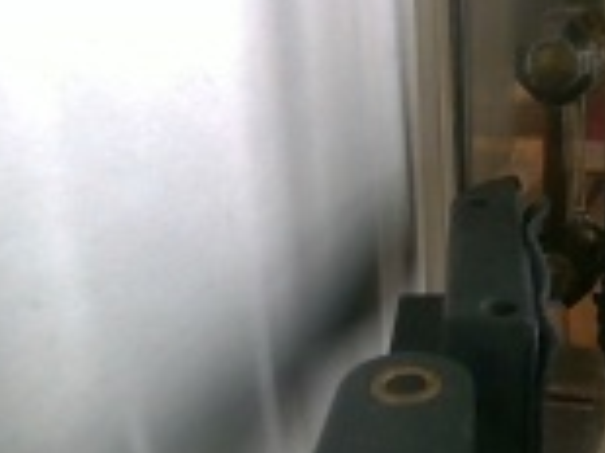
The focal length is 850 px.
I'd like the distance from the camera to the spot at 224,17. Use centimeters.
7.5 cm
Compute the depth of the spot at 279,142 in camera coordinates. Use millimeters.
85 mm
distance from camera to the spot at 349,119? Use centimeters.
8.4 cm
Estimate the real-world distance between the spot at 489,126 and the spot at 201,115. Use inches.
1.6 in
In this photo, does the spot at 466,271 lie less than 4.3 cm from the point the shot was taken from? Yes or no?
no
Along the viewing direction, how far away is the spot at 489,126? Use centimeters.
9.9 cm
